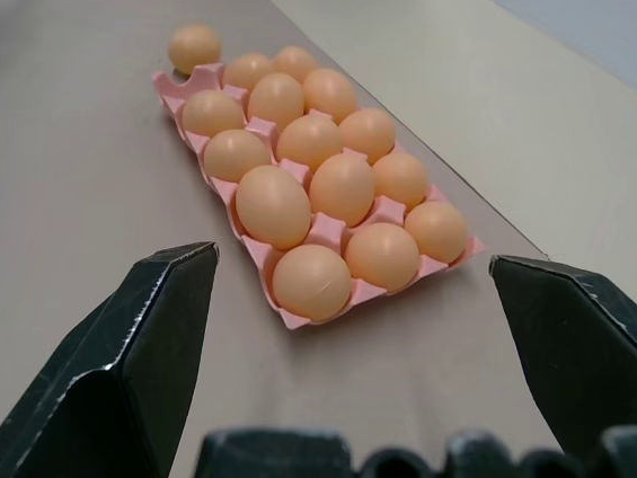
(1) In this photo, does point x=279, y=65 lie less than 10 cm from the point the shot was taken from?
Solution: Nope.
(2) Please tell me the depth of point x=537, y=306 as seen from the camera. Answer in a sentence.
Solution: Seen from the camera, point x=537, y=306 lies at a depth of 8 cm.
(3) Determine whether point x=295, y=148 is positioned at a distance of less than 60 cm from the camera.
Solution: Yep.
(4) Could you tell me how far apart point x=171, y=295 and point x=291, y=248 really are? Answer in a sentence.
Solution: The Euclidean distance from point x=171, y=295 to point x=291, y=248 measures 17 cm.
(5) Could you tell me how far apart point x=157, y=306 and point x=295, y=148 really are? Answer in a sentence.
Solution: Point x=157, y=306 and point x=295, y=148 are 22 cm apart.
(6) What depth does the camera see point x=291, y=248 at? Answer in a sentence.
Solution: The range from the camera to point x=291, y=248 is 24 cm.
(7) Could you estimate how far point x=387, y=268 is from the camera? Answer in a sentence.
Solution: Point x=387, y=268 appears at a camera distance of 23 cm.
